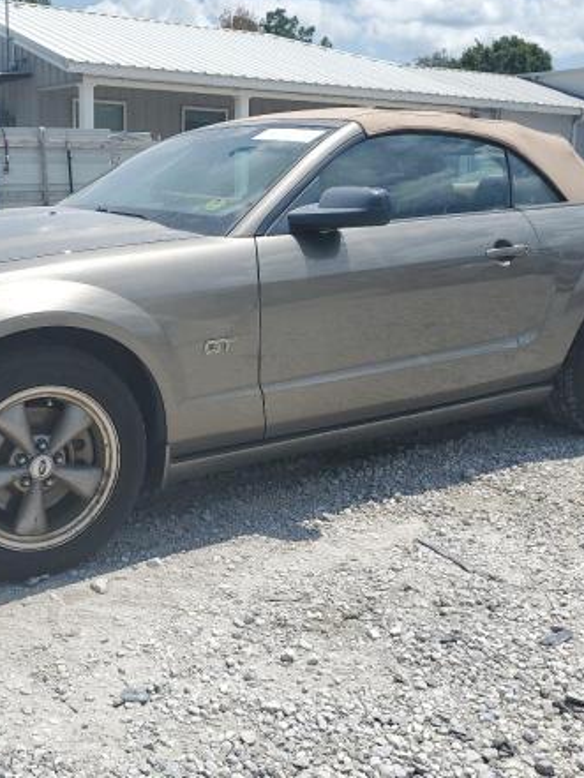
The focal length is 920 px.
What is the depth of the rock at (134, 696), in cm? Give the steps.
Endpoints: (115, 699), (151, 697)
Actual size: about 9.4 cm
Size in pixels = sqrt((151 - 115)^2 + (699 - 697)^2) = 36 px
Depth = focal length * actual size / size in pixels = 920 * 9.4 / 36 = 240.2 cm
